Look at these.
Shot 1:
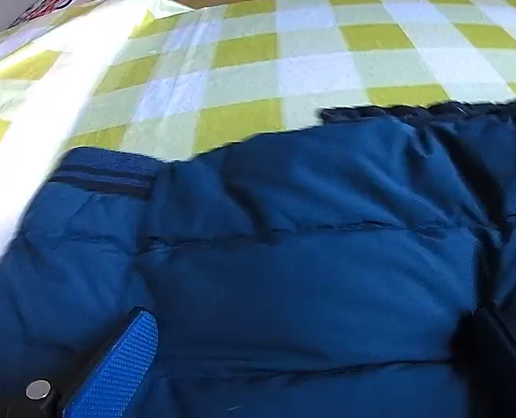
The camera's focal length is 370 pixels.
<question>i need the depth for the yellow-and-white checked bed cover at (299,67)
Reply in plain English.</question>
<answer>The yellow-and-white checked bed cover at (299,67) is at a depth of 27.6 cm.</answer>
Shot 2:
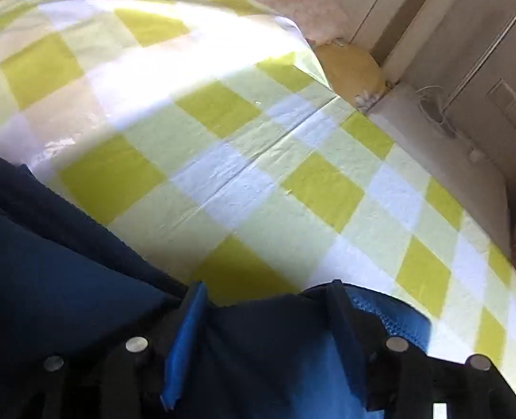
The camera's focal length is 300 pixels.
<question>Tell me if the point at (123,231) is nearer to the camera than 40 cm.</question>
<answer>Yes</answer>
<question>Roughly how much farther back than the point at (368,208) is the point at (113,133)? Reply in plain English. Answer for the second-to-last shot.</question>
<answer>The offset in depth of the point at (113,133) relative to the point at (368,208) is 14.1 cm.</answer>
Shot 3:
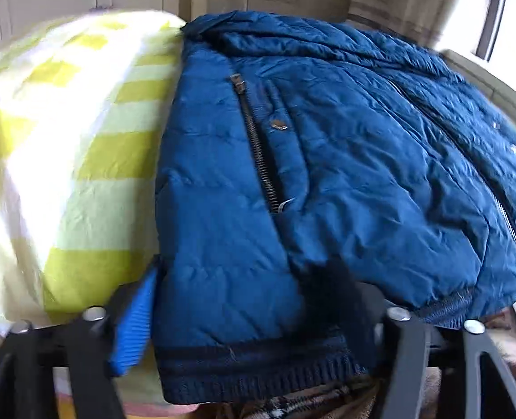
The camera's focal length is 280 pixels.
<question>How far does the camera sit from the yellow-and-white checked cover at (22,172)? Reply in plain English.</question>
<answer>The distance between the lens and the yellow-and-white checked cover at (22,172) is 14.7 cm.</answer>
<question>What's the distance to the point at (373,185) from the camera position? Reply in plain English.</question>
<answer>Looking through the camera, the point at (373,185) is about 15.8 cm away.</answer>
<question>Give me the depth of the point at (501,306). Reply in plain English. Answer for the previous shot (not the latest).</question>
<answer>In camera coordinates, the point at (501,306) has a depth of 25.8 cm.</answer>
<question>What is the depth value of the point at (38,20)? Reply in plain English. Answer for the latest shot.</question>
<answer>The distance between the lens and the point at (38,20) is 78.6 cm.</answer>
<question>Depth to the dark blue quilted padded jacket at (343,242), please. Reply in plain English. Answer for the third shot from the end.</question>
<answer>The camera is separated from the dark blue quilted padded jacket at (343,242) by 11.6 cm.</answer>
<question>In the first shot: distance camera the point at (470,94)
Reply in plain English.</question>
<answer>The range from the camera to the point at (470,94) is 22.6 cm.</answer>
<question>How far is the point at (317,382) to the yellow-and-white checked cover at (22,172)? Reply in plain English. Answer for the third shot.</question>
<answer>The direct distance between the point at (317,382) and the yellow-and-white checked cover at (22,172) works out to 22.1 cm.</answer>
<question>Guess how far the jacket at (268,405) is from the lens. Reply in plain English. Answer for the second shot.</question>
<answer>The camera sees the jacket at (268,405) at a depth of 8.5 cm.</answer>
